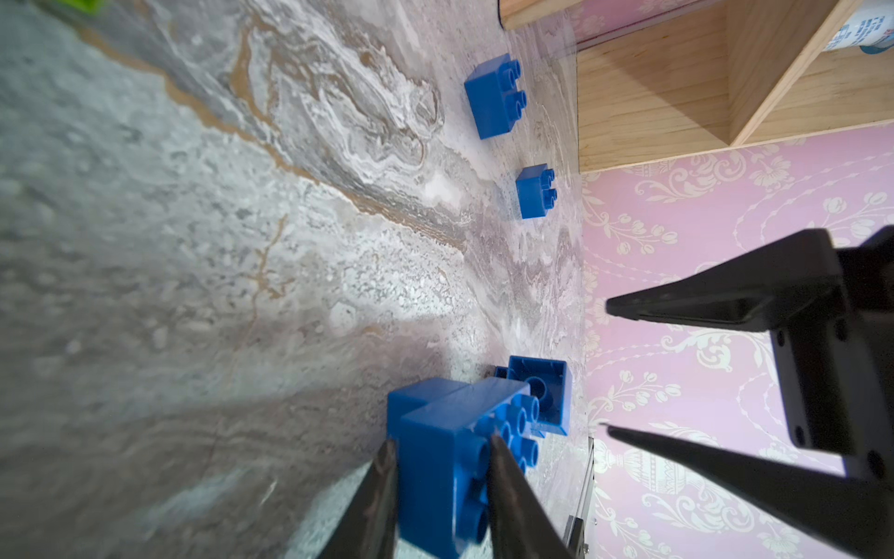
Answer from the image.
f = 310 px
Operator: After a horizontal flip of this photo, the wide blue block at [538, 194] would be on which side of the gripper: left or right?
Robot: left
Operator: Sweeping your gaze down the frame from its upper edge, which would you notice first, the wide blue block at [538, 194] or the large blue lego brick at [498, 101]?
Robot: the large blue lego brick
